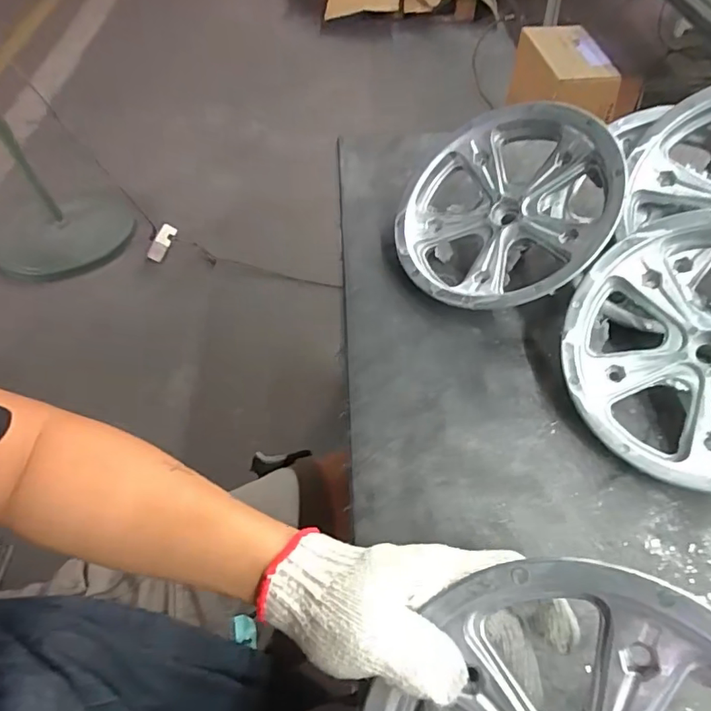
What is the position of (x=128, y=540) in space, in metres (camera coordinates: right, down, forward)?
(-0.140, 0.116, 0.334)

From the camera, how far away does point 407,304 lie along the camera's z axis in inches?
19.52

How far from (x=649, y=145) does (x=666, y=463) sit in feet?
0.950

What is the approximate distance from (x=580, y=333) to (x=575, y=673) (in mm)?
247

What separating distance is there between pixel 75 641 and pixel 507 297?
429mm

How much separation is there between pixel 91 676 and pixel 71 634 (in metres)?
0.034

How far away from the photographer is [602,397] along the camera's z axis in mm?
397

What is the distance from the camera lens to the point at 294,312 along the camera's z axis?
5.454ft

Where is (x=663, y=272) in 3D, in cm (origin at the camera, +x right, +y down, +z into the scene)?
(25.3, -6.8, 40.1)

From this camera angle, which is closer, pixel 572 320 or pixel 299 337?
pixel 572 320

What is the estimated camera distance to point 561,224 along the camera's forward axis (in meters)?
0.456

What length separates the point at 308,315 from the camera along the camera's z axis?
165.1 centimetres

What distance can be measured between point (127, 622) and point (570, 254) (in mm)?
467

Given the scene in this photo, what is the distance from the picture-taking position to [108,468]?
343 mm

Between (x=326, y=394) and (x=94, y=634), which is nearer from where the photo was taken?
(x=94, y=634)

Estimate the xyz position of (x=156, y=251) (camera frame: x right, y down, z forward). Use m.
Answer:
(-0.609, -0.321, 1.686)

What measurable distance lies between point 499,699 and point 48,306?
1793 mm

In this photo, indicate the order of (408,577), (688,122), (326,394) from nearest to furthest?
(408,577), (688,122), (326,394)

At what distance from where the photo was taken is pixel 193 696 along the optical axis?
404mm

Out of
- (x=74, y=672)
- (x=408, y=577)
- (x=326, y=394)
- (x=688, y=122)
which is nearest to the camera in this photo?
(x=408, y=577)

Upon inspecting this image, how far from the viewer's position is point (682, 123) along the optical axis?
1.476ft

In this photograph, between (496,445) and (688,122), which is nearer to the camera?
(496,445)

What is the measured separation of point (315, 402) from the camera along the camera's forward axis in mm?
1616
